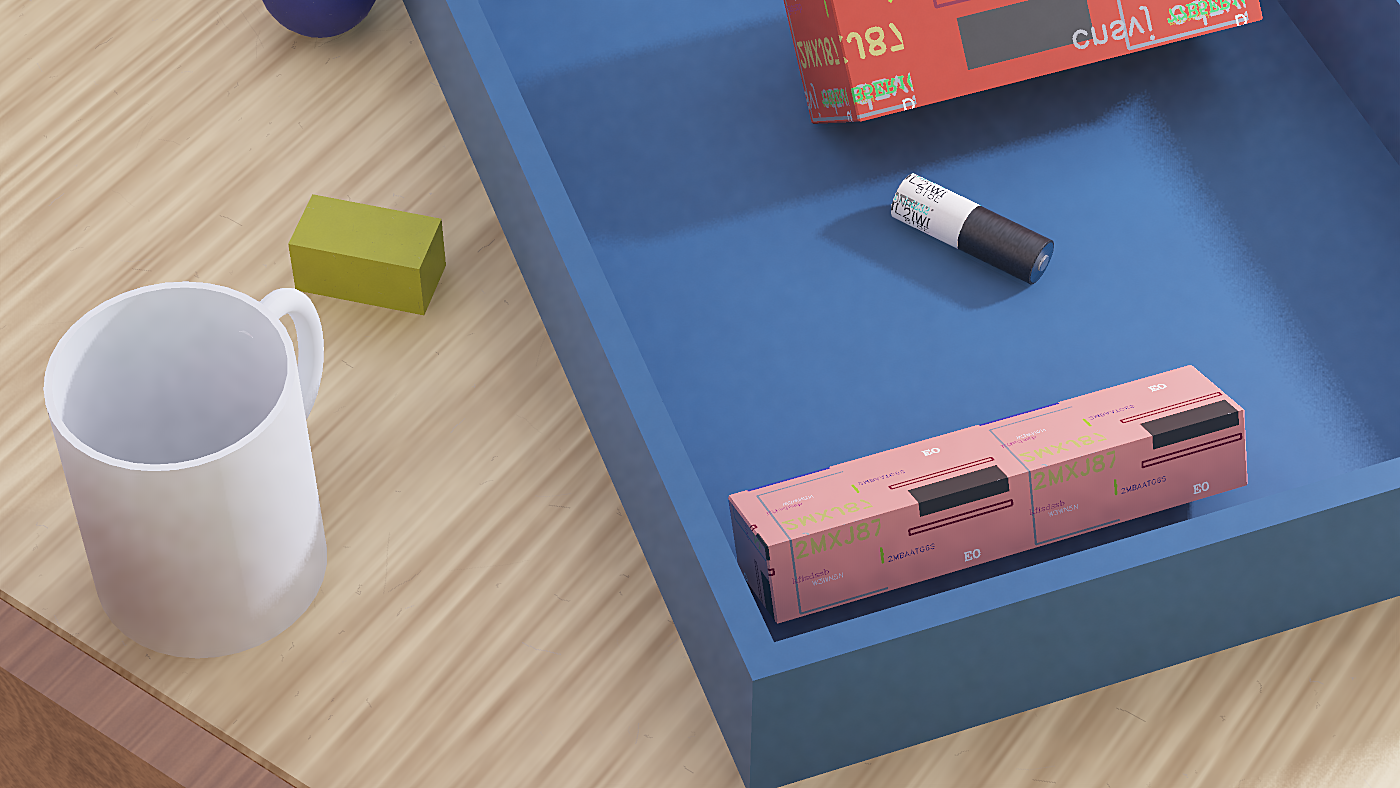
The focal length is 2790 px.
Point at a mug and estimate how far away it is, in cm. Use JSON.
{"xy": [212, 516], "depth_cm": 100.9}
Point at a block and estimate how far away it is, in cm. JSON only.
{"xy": [367, 254], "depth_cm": 117.0}
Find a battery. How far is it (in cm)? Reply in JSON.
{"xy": [972, 228], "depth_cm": 119.1}
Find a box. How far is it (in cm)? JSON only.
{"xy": [987, 492], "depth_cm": 106.4}
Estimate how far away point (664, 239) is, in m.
1.212
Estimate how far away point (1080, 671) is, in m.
1.049
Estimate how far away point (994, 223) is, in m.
1.189
